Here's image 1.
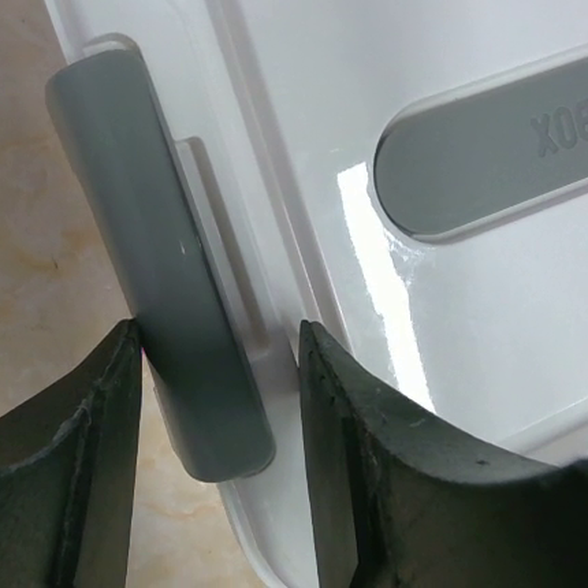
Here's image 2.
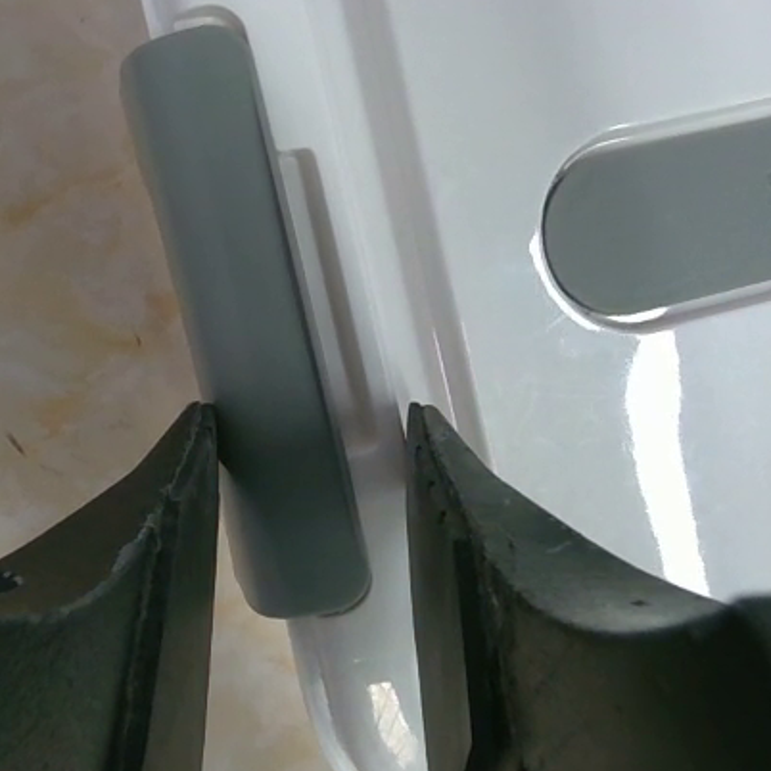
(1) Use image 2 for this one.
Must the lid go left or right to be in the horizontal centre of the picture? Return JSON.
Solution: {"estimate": "left"}
